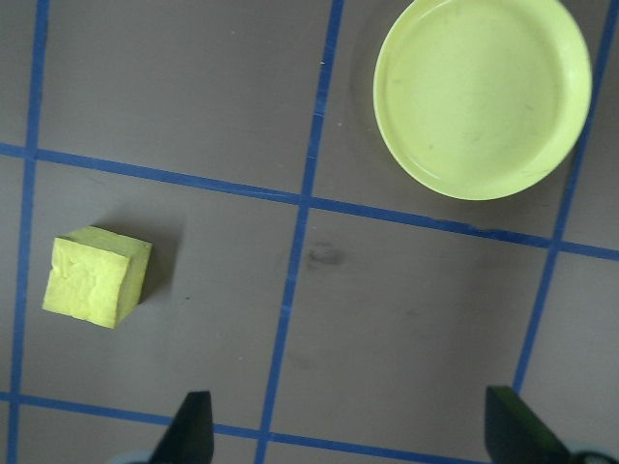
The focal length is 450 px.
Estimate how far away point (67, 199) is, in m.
0.399
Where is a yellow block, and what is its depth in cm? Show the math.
Position in the image: (96, 276)
Endpoints: (52, 263), (142, 289)
Apparent size = √((142 - 52)² + (289 - 263)²) = 94 px
Real size ≈ 7.9 cm
Distance from the camera = focal length × real size / apparent size = 450 × 7.9 / 94 = 37.8 cm
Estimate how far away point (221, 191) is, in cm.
40.1
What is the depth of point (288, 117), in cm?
39.1
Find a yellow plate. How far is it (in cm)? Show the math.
Position in the image: (483, 92)
Endpoints: (373, 100), (590, 100)
Apparent size = 590 - 373 = 217 px
Real size ≈ 18.4 cm
Distance from the camera = focal length × real size / apparent size = 450 × 18.4 / 217 = 38.2 cm
